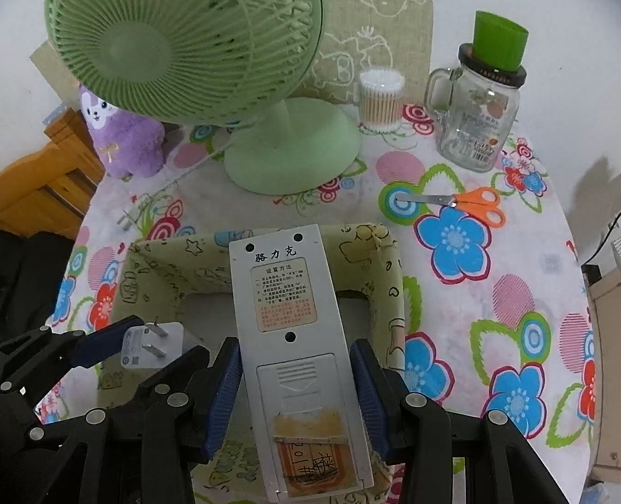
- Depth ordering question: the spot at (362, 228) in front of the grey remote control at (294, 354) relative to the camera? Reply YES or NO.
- NO.
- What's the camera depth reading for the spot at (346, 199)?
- Approximately 29.8 centimetres.
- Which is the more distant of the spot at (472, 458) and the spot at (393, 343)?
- The spot at (393, 343).
